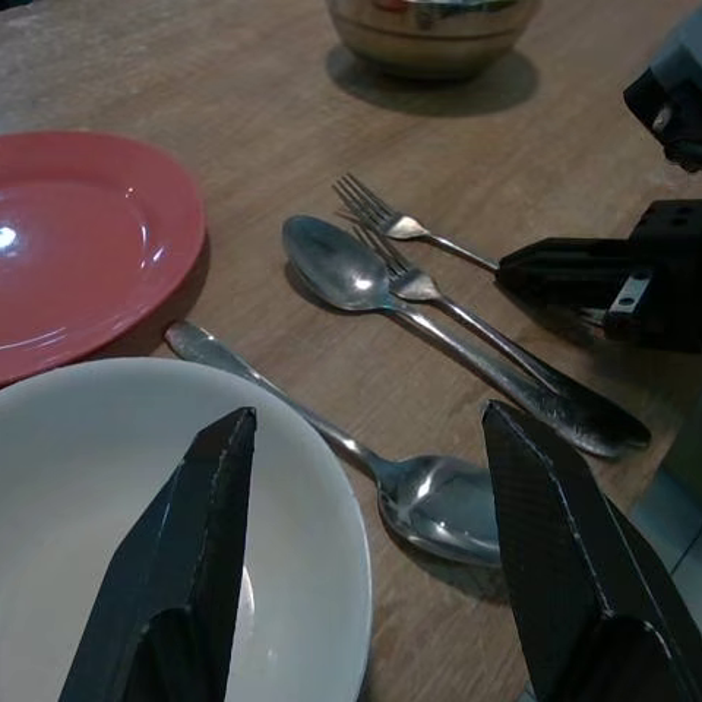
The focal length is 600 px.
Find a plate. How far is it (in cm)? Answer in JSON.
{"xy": [2, 255], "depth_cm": 29.9}
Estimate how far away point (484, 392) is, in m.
0.26
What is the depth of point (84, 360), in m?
0.26
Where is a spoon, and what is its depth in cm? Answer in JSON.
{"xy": [340, 269], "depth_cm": 28.8}
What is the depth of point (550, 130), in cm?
39.0
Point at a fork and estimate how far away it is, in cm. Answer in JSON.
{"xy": [395, 225], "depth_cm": 32.7}
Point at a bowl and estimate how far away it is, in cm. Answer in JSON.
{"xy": [448, 40], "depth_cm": 39.0}
